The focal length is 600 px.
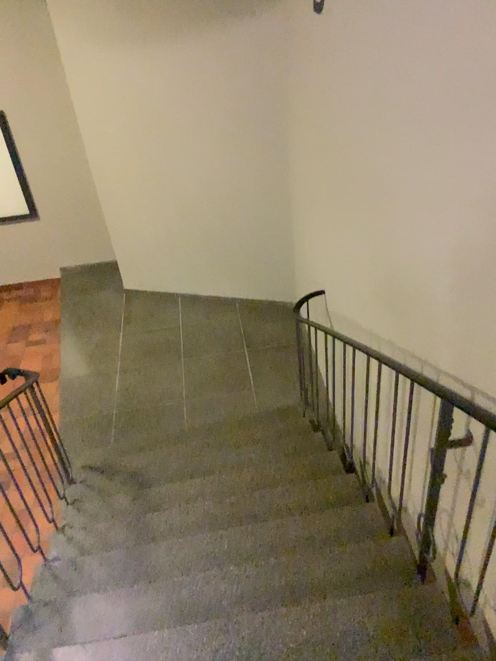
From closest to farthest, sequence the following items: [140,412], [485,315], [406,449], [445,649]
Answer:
[485,315] → [445,649] → [406,449] → [140,412]

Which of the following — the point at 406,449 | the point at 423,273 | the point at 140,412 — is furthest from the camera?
the point at 140,412

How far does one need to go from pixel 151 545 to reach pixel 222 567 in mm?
464

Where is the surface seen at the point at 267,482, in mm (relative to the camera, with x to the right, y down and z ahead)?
(108, 848, 3349)

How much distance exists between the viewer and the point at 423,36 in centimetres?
183

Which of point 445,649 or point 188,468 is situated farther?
point 188,468

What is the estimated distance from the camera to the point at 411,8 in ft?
6.18

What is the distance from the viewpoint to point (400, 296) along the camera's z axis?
2490mm

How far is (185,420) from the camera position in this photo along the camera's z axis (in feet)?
15.3

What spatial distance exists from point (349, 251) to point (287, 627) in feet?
6.29

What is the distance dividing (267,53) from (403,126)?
277cm

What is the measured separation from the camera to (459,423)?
202cm

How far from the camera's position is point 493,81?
1.45 m

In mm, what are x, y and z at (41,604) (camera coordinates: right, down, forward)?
(-829, 1099, 2429)

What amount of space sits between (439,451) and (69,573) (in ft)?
5.54

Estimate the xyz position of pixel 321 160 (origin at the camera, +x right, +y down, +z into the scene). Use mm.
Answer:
(443, -1029, 3621)

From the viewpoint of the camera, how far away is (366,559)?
8.11 ft

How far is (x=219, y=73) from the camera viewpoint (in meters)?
4.88

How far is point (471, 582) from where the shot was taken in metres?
2.09

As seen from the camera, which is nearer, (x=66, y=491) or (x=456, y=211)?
(x=456, y=211)

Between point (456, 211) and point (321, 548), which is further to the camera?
point (321, 548)

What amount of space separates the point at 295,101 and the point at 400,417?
2.52 meters

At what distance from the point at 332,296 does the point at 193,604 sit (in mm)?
2144
